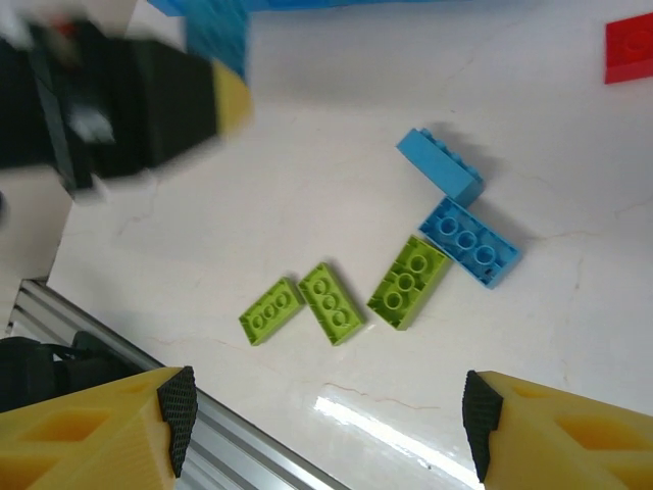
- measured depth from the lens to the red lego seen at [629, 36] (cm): 24.2
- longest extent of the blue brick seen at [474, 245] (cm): 6.5
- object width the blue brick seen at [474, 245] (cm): 3.1
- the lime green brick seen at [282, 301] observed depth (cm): 36.2
